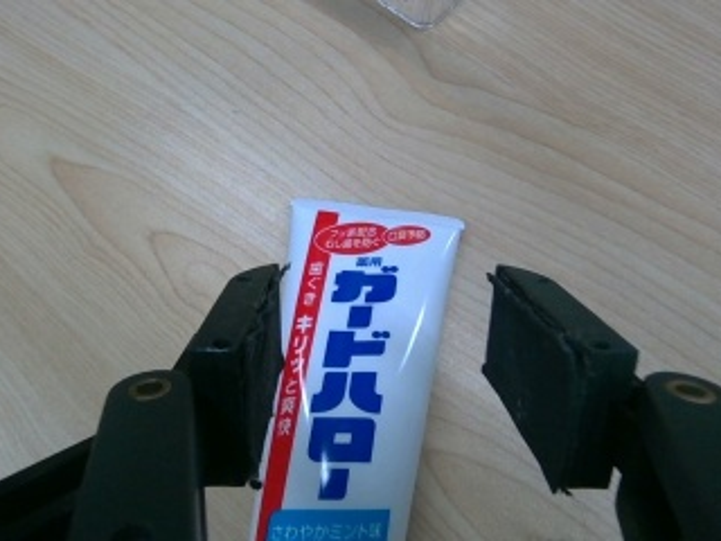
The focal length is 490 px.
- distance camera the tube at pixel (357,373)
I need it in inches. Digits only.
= 6
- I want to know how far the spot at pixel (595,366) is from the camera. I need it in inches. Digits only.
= 3
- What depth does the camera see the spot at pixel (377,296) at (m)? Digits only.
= 0.16
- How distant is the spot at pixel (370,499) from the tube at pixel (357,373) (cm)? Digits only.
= 3
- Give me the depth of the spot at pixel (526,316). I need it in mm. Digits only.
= 86
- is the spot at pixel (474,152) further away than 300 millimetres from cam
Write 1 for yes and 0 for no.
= 0
